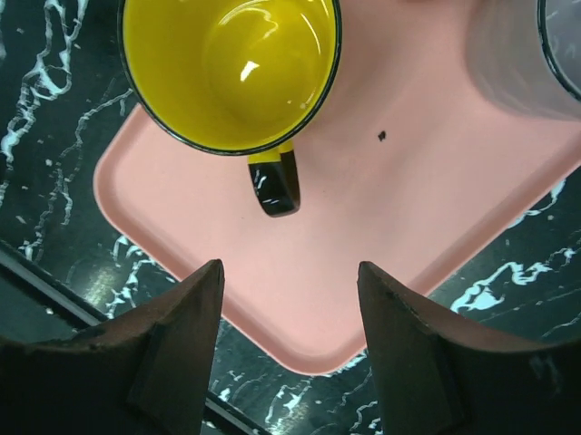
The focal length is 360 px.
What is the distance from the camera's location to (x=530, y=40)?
12.5 cm

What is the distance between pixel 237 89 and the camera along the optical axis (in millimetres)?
213

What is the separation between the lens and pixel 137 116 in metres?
0.229

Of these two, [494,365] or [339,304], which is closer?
[494,365]

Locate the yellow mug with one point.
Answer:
[227,64]

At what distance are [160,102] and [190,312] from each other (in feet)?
0.316

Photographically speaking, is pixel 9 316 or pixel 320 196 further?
pixel 9 316

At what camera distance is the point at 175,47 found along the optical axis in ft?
0.557

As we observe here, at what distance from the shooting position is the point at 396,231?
0.770 ft

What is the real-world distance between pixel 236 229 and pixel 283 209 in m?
0.089

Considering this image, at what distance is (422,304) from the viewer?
0.095 meters

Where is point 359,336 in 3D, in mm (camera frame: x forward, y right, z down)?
(257, 47, 84)

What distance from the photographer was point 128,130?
0.230m

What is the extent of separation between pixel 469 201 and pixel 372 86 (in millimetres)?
95

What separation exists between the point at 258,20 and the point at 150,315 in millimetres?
180

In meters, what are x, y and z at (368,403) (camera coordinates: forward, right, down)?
(0.277, 0.058, 0.144)

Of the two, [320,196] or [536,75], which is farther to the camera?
[320,196]

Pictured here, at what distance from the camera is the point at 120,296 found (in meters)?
0.276
